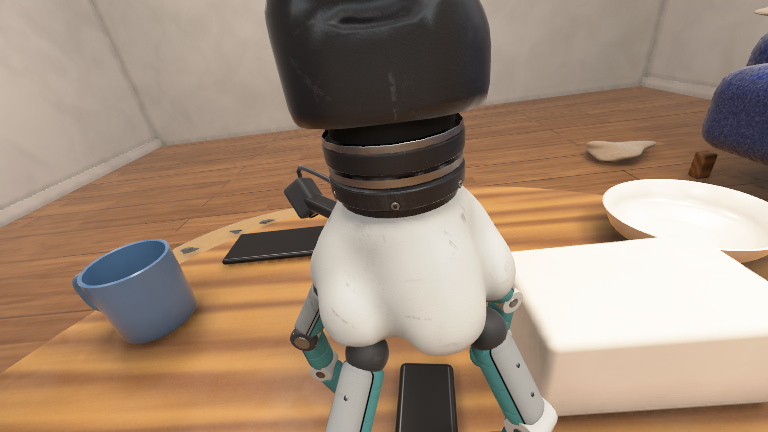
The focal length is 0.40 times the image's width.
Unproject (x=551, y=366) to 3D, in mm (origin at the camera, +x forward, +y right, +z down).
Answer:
(222, 116, 104)

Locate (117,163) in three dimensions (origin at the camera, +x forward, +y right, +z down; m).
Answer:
(2.994, -2.489, -0.490)

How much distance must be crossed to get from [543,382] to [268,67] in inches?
141.89

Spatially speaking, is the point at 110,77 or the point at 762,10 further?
the point at 110,77

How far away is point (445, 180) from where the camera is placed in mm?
121

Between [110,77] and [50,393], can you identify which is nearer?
[50,393]

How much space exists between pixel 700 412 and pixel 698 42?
372.5cm

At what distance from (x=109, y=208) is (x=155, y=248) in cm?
231.0

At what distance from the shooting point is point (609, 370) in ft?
0.732

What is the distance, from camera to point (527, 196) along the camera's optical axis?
0.573 metres

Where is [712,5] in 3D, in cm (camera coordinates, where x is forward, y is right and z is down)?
(251.0, 257.2, -164.8)

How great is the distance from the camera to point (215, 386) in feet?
1.044

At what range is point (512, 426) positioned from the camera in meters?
0.147

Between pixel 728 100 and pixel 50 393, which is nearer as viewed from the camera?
pixel 50 393

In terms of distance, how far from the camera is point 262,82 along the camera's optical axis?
3270 mm

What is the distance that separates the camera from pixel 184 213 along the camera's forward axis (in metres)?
1.913

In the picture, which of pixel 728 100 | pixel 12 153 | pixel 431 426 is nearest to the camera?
pixel 431 426

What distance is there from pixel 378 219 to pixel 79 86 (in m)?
3.839

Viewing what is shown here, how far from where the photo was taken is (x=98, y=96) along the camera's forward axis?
9.518 ft

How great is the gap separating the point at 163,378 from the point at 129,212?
2.198m

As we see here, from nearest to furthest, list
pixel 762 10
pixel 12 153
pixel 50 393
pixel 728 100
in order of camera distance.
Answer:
pixel 50 393 → pixel 728 100 → pixel 762 10 → pixel 12 153

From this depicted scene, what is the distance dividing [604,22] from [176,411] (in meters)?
4.060

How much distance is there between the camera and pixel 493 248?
0.147 metres
